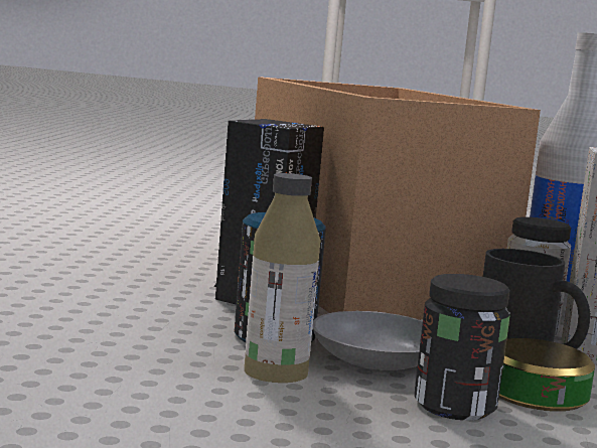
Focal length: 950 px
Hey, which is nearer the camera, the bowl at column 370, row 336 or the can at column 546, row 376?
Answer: can
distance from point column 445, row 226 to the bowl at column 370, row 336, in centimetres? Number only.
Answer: 15.8
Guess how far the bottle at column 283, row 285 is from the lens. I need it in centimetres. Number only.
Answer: 73.8
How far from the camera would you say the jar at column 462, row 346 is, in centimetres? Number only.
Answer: 69.0
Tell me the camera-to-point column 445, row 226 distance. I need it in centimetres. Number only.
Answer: 95.7
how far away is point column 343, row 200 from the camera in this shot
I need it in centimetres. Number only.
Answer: 93.5
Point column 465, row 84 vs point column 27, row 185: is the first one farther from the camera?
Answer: yes
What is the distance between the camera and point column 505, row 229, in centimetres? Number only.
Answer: 98.5
